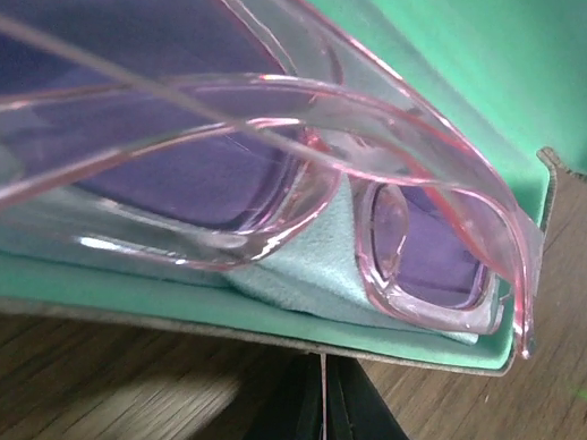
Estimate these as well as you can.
The spot at 205,320 has a depth from the camera of 7.5 centimeters.
Measured from the camera, the farther of the spot at 389,383 and the spot at 218,106 is the spot at 389,383.
The estimated distance from the spot at 218,106 to the spot at 164,26 is 1.3 centimeters.
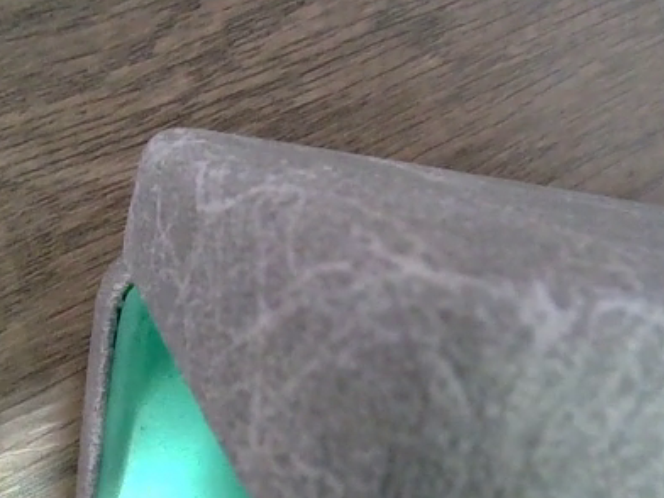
The spot at 380,95 has a depth from the camera of 11.8 centimeters.
Measured from the camera, the farther of the spot at 419,39 and the spot at 647,144 is the spot at 647,144.
The estimated distance from the spot at 380,95 to the spot at 647,144 is 6.9 centimeters.
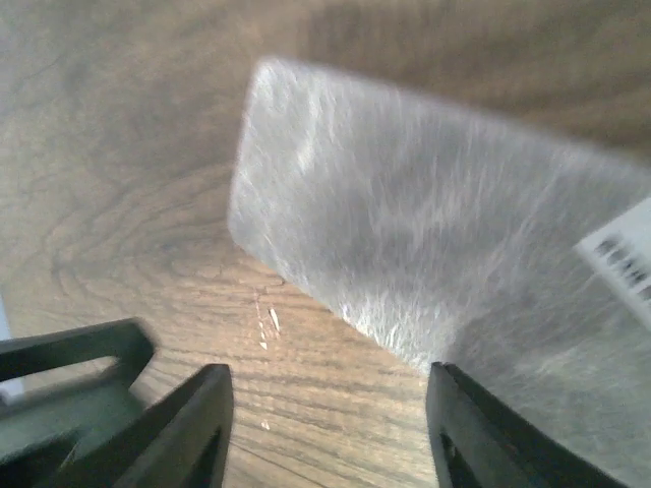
The spot at 127,123 has a depth from the camera of 24.0 centimeters.
Measured from the camera, the farther of the spot at 250,453 and the spot at 92,380 is the spot at 250,453.
The estimated distance from the spot at 159,264 to the spot at 242,402 is 9.8 centimeters.
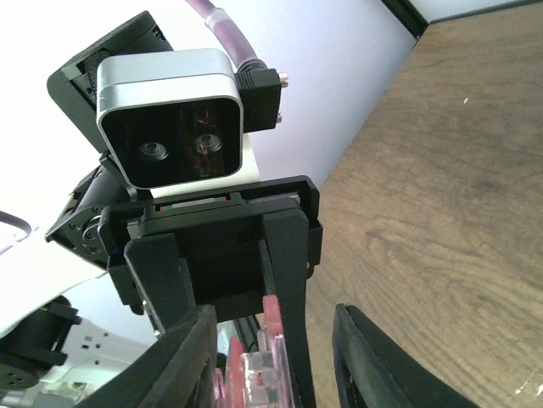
The spot at 368,129 has a depth from the camera of 68.7 centimeters.
Measured from the camera, the farther of the spot at 277,172 and the spot at 181,288 is the spot at 277,172.
The estimated distance from the spot at 80,331 to the spot at 299,122 is 56.4 centimeters.
